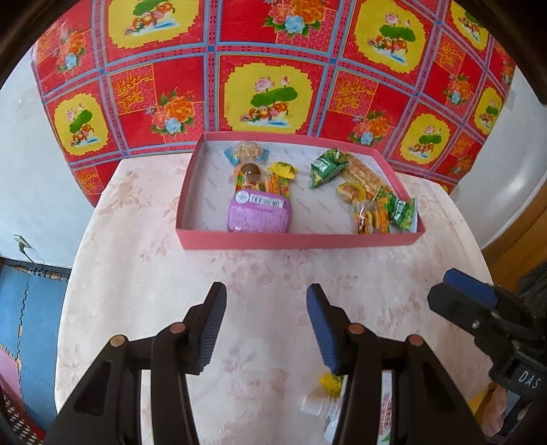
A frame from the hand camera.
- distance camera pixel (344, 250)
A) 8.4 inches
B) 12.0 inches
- A
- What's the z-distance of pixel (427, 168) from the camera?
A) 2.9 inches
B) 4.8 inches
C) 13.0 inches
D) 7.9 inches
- C
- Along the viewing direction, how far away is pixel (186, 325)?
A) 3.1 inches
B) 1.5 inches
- A
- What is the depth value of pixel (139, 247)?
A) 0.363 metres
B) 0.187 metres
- B
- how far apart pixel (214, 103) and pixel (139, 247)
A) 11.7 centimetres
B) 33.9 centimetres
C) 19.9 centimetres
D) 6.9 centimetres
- C
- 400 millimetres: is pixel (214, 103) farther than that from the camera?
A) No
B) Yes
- A
